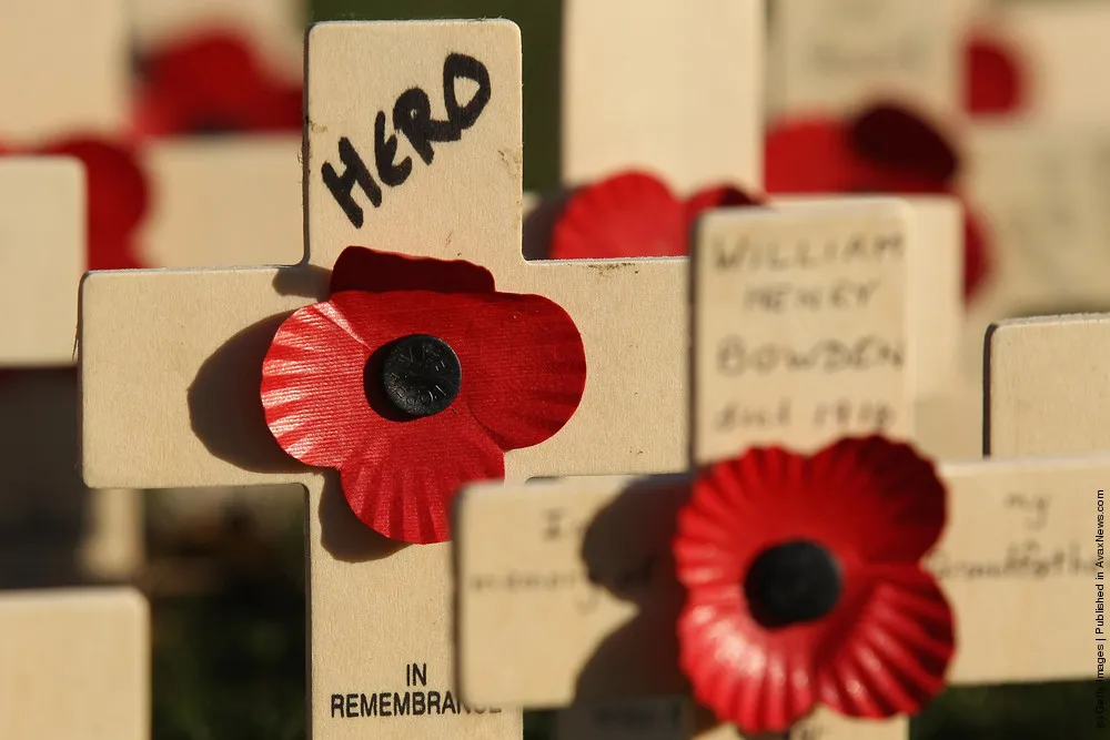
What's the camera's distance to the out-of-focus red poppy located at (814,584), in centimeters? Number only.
25
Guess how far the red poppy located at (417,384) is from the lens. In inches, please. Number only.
11
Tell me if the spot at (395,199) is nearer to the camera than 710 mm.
Yes.
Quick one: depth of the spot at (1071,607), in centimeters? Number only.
26
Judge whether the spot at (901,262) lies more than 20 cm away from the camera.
Yes.
